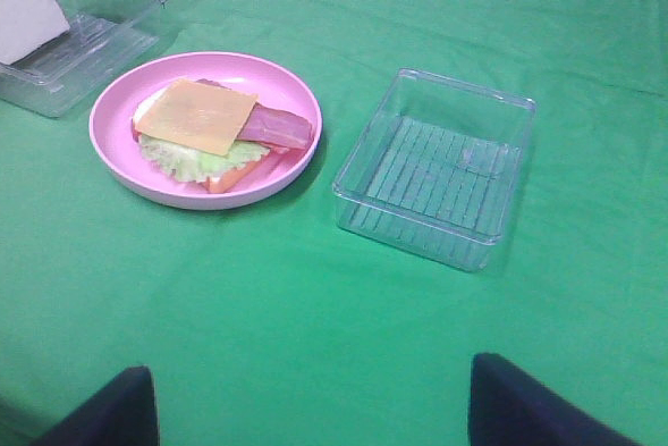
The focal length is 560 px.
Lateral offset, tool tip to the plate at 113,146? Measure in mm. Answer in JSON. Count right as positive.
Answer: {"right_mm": -155}
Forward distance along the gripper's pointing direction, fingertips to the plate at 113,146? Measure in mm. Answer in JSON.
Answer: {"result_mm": 390}
